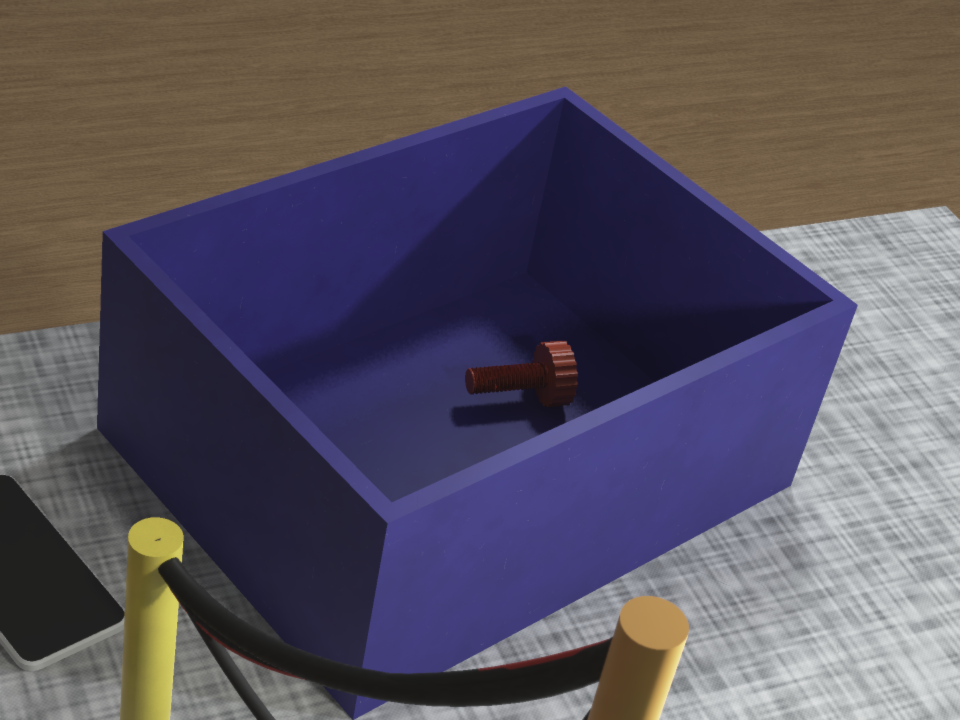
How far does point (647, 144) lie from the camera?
2.93 meters

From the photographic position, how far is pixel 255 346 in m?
1.29

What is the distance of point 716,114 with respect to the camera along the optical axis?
119.76 inches

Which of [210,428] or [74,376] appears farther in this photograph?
[74,376]

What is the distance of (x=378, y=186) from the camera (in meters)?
1.27

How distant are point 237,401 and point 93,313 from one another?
1373mm

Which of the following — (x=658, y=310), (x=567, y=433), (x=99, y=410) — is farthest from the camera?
(x=658, y=310)

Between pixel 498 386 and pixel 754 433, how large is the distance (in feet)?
0.64

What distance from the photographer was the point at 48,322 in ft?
7.76

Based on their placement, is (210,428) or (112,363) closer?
(210,428)

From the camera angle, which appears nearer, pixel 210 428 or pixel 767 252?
pixel 210 428

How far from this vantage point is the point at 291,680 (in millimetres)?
1106

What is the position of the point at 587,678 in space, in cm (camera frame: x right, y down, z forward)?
(3.7, 10.8, 61.2)

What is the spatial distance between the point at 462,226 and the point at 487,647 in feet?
1.18

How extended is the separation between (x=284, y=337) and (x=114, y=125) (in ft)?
5.01

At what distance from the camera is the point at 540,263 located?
1.44 metres

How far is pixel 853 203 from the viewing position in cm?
289.6

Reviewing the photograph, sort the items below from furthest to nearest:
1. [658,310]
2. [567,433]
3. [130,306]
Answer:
1. [658,310]
2. [130,306]
3. [567,433]

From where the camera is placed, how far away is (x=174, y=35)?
9.719ft

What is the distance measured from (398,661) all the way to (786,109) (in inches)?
85.68

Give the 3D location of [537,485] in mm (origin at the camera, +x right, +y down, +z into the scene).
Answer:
(34, 74, 1068)

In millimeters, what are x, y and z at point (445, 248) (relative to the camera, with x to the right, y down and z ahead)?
(-26, -85, 1369)

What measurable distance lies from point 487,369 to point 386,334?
104mm
